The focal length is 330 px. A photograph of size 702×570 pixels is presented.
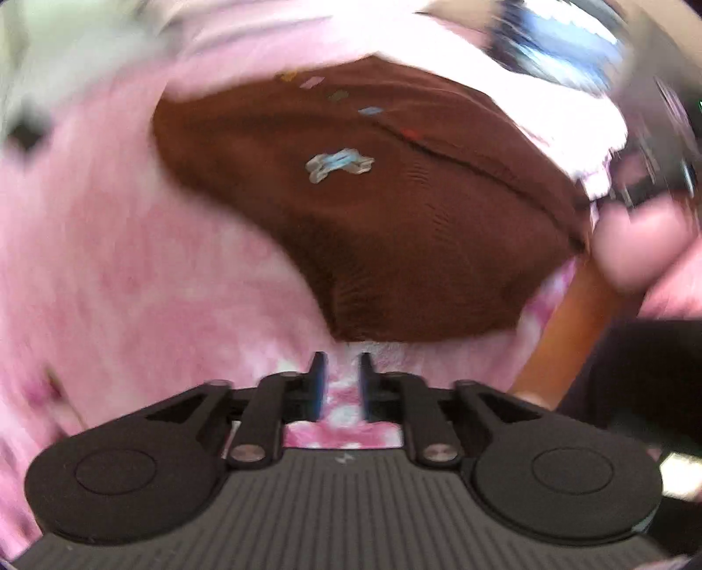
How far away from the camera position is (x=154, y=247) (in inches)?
9.40

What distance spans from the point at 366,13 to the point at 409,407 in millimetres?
1052

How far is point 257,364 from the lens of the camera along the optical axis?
203 millimetres

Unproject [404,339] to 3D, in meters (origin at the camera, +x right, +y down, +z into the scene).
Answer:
(0.040, 0.035, 0.216)

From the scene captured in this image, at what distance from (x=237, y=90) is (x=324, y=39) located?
0.290 meters

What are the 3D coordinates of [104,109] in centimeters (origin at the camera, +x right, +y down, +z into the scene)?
(-37.7, -28.0, 35.2)

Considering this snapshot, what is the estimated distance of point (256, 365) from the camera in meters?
0.203

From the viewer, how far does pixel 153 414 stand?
2.74 inches

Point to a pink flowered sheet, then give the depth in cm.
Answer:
(131, 262), 22.9 cm

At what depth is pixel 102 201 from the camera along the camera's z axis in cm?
24.6

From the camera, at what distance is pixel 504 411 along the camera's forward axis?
7.6 cm

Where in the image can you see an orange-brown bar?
[566, 333]

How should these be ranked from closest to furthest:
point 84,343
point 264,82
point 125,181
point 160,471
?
point 160,471 → point 84,343 → point 125,181 → point 264,82

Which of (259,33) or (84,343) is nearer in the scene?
(84,343)

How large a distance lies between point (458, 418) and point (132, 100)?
1.789ft

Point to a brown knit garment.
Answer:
(373, 219)

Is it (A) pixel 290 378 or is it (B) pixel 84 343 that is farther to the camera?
(B) pixel 84 343

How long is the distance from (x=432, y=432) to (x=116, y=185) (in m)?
0.341

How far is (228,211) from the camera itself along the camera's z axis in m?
0.261

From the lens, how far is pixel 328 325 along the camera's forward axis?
0.722 feet
